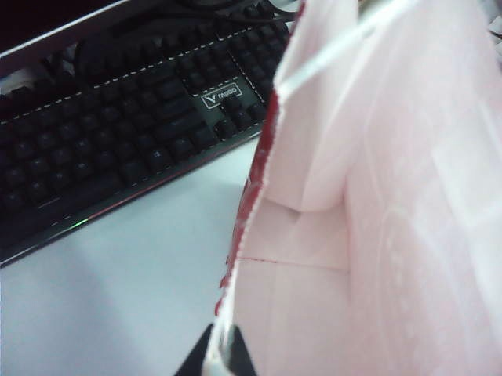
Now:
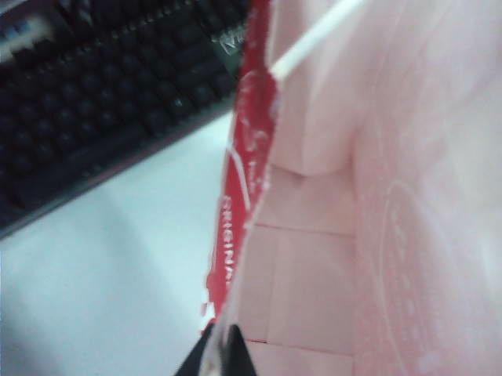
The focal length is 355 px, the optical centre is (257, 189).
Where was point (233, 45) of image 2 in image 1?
[213, 100]
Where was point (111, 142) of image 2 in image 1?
[84, 191]
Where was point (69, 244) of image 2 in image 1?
[30, 298]
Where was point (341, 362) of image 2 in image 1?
out of view
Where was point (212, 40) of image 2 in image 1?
[194, 94]
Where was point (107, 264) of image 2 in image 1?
[69, 320]
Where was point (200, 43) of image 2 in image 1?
[181, 97]
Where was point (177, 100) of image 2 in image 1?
[155, 151]
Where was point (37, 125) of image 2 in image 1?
[7, 173]
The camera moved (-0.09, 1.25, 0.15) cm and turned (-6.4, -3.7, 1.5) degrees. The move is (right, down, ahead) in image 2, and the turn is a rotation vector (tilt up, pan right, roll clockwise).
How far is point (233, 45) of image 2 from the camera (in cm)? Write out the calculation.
Same point in image 1: (213, 100)
Lens distortion: small
Without the rotation = (213, 100) rotated by (6.4, 3.7, -1.5) degrees = (232, 58)
Shift in y = 58 - 45 = 13 px
Pixels from centre = 58 - 189 = -131 px
Depth = (focal length * move down - pixels from centre * move ahead) / shift = (355 * 1.25 - (-131) * 0.15) / 13 = (443.75 - (-19.65)) / 13 = 463.4 / 13 = 35.6 cm
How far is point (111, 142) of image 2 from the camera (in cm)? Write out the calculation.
Same point in image 1: (84, 191)
Lens distortion: small
Without the rotation = (84, 191) rotated by (6.4, 3.7, -1.5) degrees = (110, 156)
Shift in y = 156 - 142 = 14 px
Pixels from centre = 156 - 189 = -33 px
Depth = (focal length * move down - pixels from centre * move ahead) / shift = (355 * 1.25 - (-33) * 0.15) / 14 = (443.75 - (-4.95)) / 14 = 448.7 / 14 = 32.0 cm
